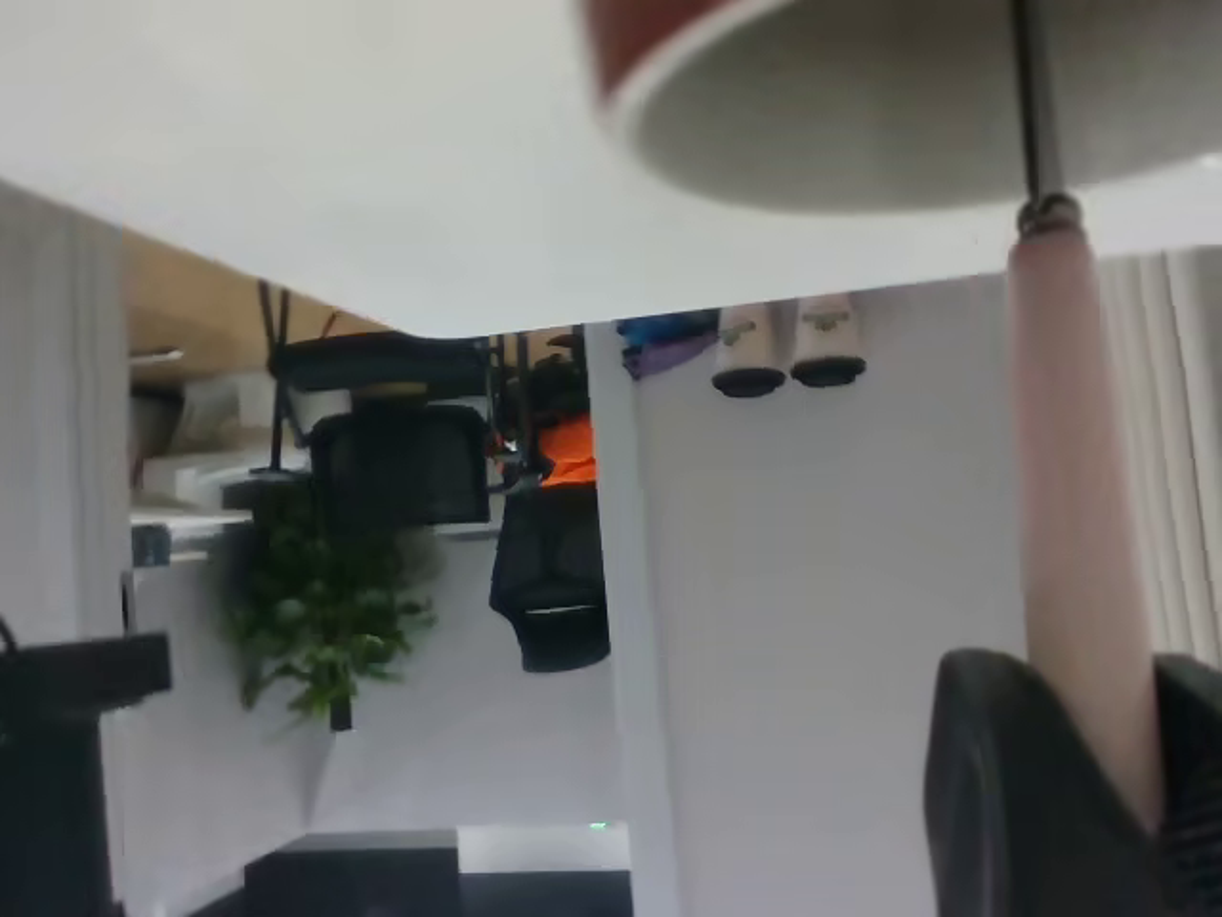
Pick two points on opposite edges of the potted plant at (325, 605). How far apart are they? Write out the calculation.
Physical size ≈ 58.1 cm
Edges: (239, 584), (419, 630)
Size in the image = √((419 − 239)² + (630 − 584)²) = 186 px
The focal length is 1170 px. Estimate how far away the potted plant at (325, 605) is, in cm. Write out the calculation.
Depth = focal length × physical size / size in the image = 1170 × 58.1 / 186 = 365.5 cm
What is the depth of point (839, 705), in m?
1.716
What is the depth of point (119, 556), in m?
1.745
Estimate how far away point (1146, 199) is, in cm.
51.4
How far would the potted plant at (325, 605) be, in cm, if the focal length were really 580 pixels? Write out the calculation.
Depth = focal length × physical size / size in the image = 580 × 58.1 / 186 = 181.2 cm
